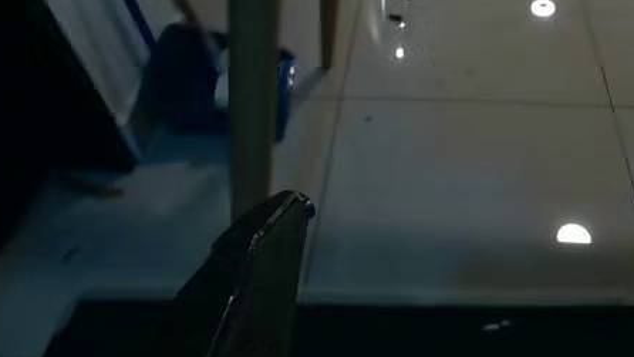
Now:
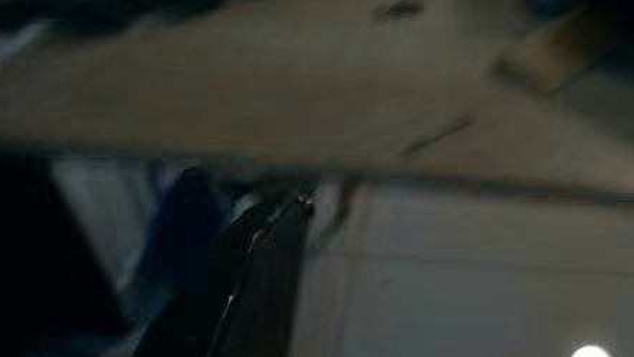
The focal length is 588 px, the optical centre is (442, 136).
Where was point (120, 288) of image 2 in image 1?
[121, 123]
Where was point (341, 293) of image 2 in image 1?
[325, 130]
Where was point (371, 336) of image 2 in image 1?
[352, 162]
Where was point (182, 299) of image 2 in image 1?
on the gripper
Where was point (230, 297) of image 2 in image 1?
on the gripper
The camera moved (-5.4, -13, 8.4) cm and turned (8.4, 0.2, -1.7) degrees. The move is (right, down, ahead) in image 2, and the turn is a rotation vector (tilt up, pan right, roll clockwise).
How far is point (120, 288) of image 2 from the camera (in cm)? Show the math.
In image 1: (121, 123)
Lens distortion: small
Corrected for the turn = (121, 123) rotated by (-8.4, -0.2, 1.7) degrees = (116, 200)
Shift in y = 200 − 288 = -88 px
Pixels from centre = 200 − 136 = 64 px
Depth = (focal length × move down − pixels from centre × move ahead) / shift = (588 × (-13) − 64 × 8.4) / (-88) = (-7644 − 537.6) / (-88) = -8181.6 / (-88) = 93.0 cm
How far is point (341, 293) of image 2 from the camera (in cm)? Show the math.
In image 1: (325, 130)
Lens distortion: small
Corrected for the turn = (325, 130) rotated by (-8.4, -0.2, 1.7) degrees = (321, 213)
Shift in y = 213 − 293 = -80 px
Pixels from centre = 213 − 136 = 77 px
Depth = (focal length × move down − pixels from centre × move ahead) / shift = (588 × (-13) − 77 × 8.4) / (-80) = (-7644 − 646.8) / (-80) = -8290.8 / (-80) = 103.6 cm
